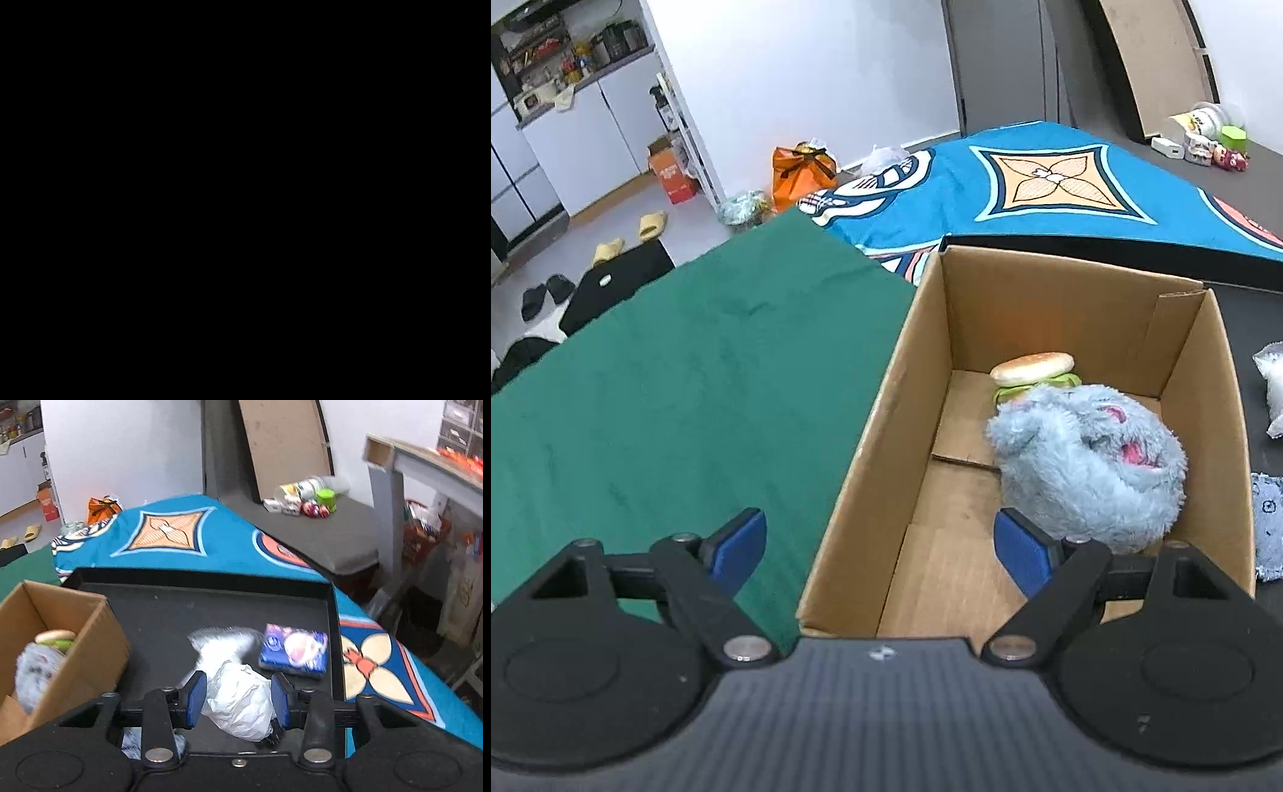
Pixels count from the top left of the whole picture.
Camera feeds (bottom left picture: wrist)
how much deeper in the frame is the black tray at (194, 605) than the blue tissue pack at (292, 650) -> about 8 centimeters
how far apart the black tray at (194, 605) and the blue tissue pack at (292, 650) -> about 14 centimeters
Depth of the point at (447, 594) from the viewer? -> about 48 centimeters
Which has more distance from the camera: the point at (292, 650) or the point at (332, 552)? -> the point at (332, 552)
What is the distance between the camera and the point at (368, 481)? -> about 72 centimeters
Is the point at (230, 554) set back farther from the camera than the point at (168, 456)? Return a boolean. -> false
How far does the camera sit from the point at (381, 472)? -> about 28 centimeters
